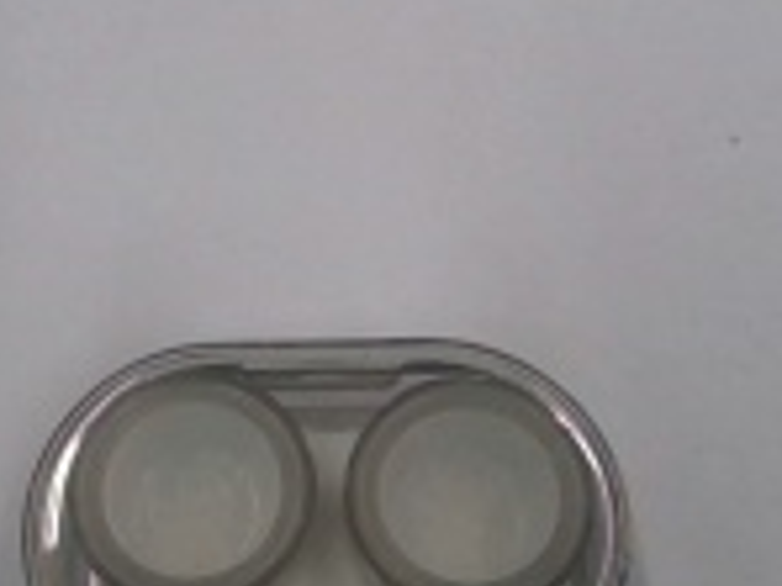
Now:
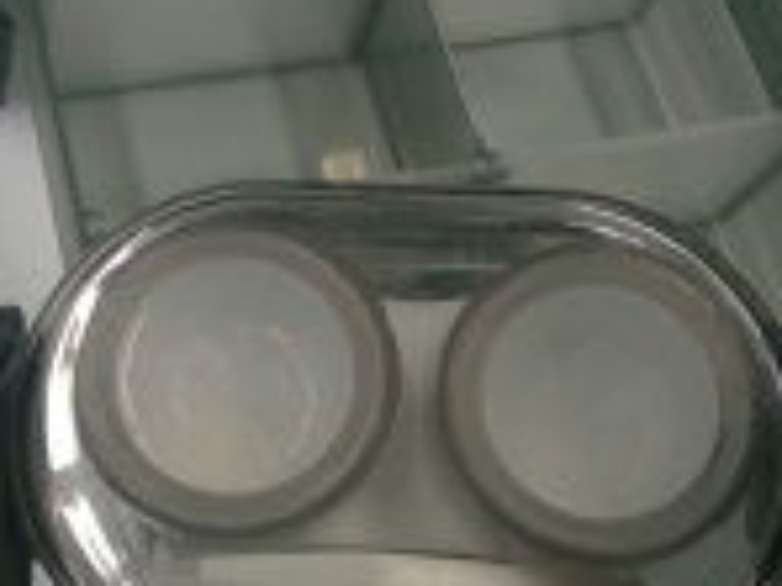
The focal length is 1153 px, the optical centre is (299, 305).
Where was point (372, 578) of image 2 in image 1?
moved
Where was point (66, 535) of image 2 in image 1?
moved
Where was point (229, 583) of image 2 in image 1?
moved
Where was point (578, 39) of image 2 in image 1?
out of view
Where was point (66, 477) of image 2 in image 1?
moved
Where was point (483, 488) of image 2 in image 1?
moved
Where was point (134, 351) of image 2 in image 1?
moved
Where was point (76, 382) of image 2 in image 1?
moved
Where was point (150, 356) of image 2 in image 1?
moved
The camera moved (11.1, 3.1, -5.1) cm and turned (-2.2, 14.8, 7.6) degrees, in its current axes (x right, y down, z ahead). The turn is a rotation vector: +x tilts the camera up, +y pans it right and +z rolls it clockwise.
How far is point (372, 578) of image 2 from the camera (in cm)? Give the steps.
Match in image 1: it moved, so can't triangulate
Depth ≈ 7.6 cm
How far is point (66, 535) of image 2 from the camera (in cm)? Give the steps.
Match in image 1: it moved, so can't triangulate
Depth ≈ 7.7 cm
